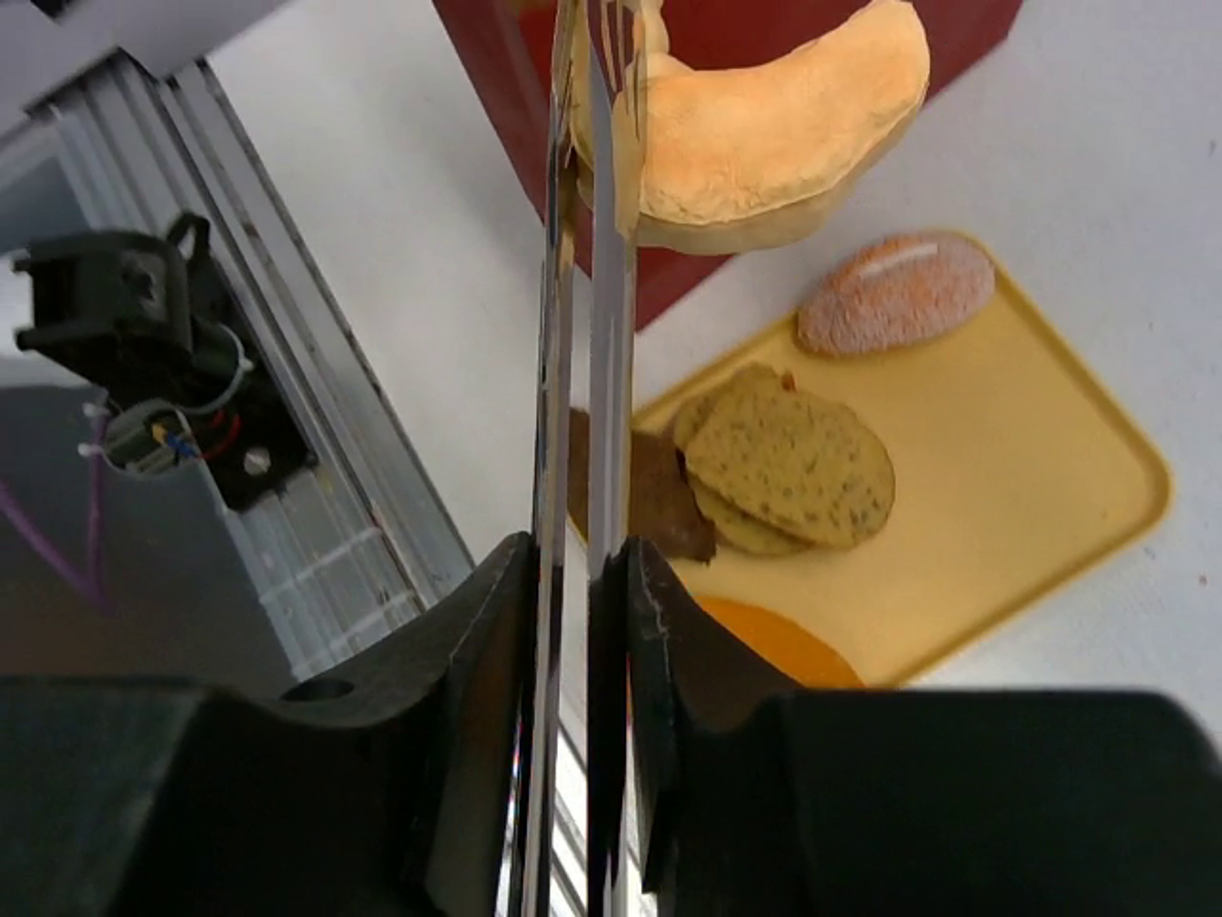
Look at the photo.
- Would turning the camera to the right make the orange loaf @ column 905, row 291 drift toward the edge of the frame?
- No.
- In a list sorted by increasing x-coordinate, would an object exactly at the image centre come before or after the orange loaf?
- Before.
